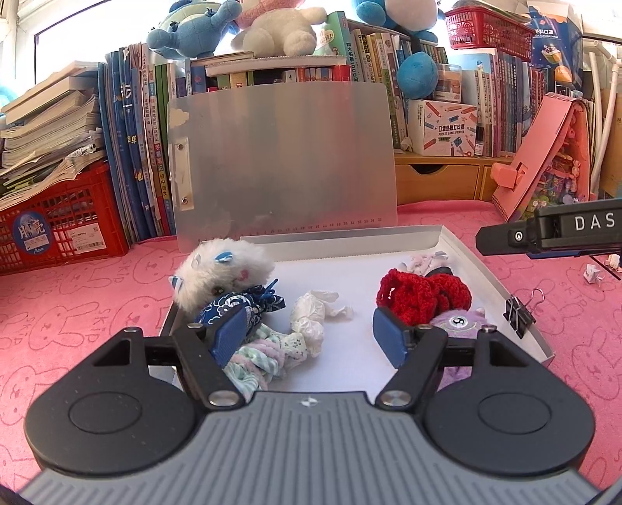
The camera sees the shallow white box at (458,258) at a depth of 30.3 cm.
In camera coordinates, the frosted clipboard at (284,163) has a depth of 38.4 cm.
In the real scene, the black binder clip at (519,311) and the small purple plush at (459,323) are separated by 6.6 cm, point to point.
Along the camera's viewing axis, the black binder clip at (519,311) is 19.9 cm out.
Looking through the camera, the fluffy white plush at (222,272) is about 21.7 cm away.
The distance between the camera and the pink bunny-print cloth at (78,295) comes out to 28.2 cm.
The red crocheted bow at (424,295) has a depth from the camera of 21.0 cm.
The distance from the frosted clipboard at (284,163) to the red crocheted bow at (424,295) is 26.1 cm.
